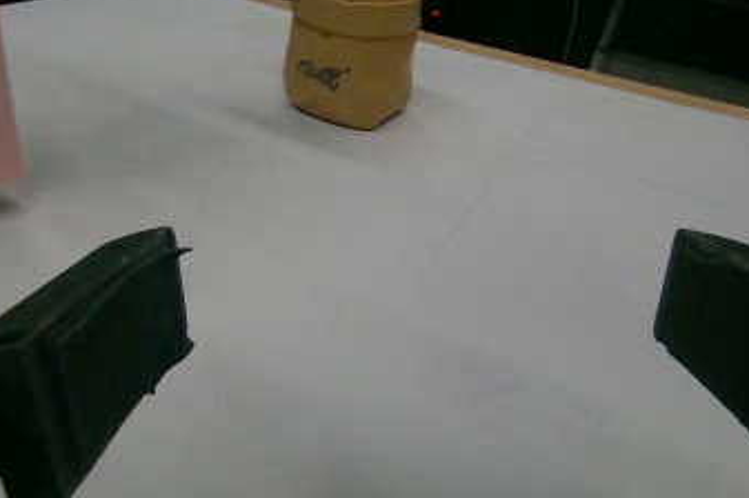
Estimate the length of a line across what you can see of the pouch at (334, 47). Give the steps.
Actual size ≈ 7.9 cm
Edge pixels: (287, 47), (414, 47)
Size in the image = 414 − 287 = 127 px
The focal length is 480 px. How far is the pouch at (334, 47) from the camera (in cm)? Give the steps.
Depth = focal length × actual size / size in the image = 480 × 7.9 / 127 = 29.9 cm
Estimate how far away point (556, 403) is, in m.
0.162
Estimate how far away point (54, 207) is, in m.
0.225
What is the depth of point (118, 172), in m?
0.252
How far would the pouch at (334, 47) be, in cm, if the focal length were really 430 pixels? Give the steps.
Depth = focal length × actual size / size in the image = 430 × 7.9 / 127 = 26.7 cm
